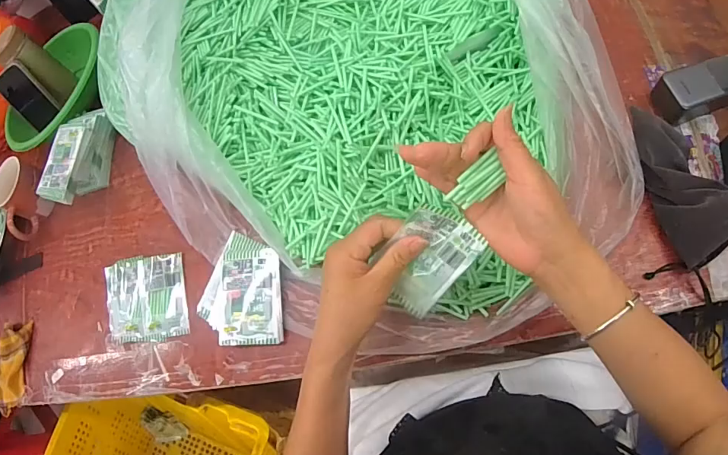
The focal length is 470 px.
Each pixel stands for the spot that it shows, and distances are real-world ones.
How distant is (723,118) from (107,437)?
1187mm

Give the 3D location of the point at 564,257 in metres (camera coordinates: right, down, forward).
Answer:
(0.148, 0.020, 0.324)

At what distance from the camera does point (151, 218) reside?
0.587 meters

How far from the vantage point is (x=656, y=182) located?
43.3cm

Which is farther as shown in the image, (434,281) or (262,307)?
(262,307)

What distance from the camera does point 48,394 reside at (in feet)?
1.851

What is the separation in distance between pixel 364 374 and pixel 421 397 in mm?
107

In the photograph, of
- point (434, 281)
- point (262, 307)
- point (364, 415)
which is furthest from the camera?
point (364, 415)

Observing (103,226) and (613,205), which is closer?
(613,205)

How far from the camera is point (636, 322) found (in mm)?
314

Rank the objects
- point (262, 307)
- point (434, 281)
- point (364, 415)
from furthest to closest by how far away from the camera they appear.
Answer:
point (364, 415) > point (262, 307) > point (434, 281)

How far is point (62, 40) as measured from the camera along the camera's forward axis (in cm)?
67.8

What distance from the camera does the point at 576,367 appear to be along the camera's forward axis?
0.542 meters

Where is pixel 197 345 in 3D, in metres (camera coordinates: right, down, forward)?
(-0.204, 0.134, 0.523)

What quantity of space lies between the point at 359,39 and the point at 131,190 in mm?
377

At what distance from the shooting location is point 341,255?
0.387m

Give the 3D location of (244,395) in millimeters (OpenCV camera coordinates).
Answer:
(-236, 309, 826)

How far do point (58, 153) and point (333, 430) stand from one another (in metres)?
0.544

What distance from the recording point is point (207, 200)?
20.58 inches

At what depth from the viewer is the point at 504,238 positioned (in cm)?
35.5

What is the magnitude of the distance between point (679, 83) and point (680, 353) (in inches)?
13.05

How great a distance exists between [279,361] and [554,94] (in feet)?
1.340
